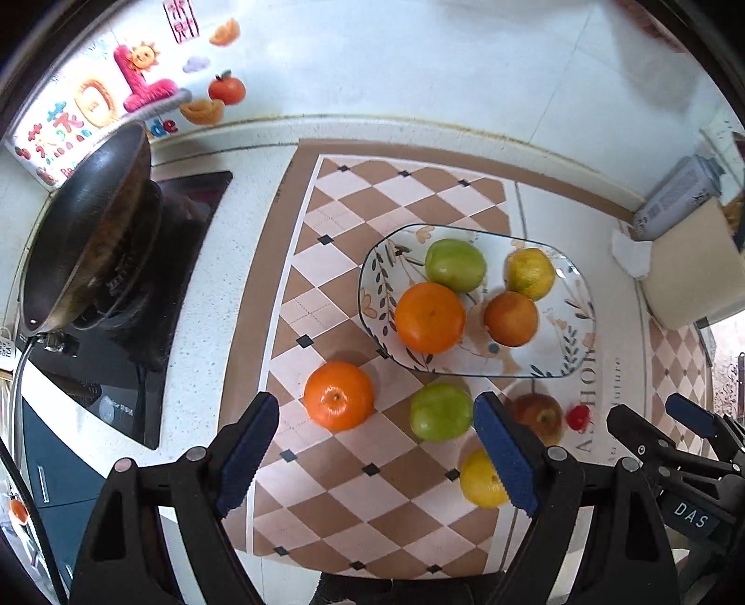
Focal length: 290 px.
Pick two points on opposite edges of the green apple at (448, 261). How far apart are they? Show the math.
True size ~ 5.8 cm
Opposite edges: (427, 252), (483, 276)
Size in pixels = sqrt((483 - 427)**2 + (276 - 252)**2) = 61 px
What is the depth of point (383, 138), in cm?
35.6
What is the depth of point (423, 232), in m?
0.30
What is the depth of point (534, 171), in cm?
35.9
